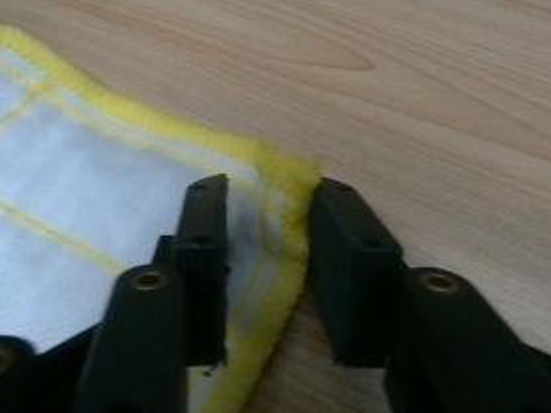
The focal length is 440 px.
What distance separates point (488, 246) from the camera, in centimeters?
~11.7cm

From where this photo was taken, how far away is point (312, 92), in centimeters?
~13.6cm

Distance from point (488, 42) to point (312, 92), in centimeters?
~6.0cm

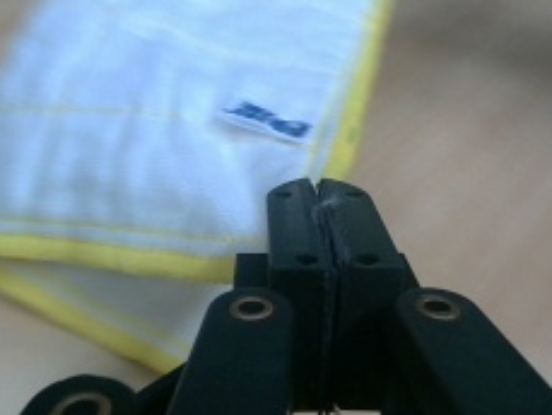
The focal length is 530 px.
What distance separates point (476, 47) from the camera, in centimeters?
~31.3cm

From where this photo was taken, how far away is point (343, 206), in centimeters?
~10.0cm

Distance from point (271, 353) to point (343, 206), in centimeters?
~4.2cm

